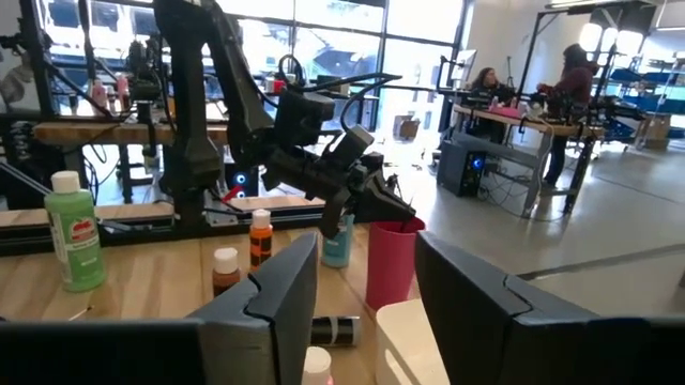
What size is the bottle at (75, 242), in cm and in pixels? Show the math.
True size ≈ 16.4 cm
Edges: (63, 171), (84, 290)
Apparent size = sqrt((84 - 63)^2 + (290 - 171)^2) = 121 px
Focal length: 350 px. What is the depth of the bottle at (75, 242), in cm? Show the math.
Distance = focal length * true size / apparent size = 350 * 16.4 / 121 = 47.4 cm
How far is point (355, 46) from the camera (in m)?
4.754
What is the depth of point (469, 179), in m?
3.442
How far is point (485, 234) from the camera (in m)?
2.740
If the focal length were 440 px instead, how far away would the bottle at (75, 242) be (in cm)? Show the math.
Distance = focal length * true size / apparent size = 440 * 16.4 / 121 = 59.6 cm
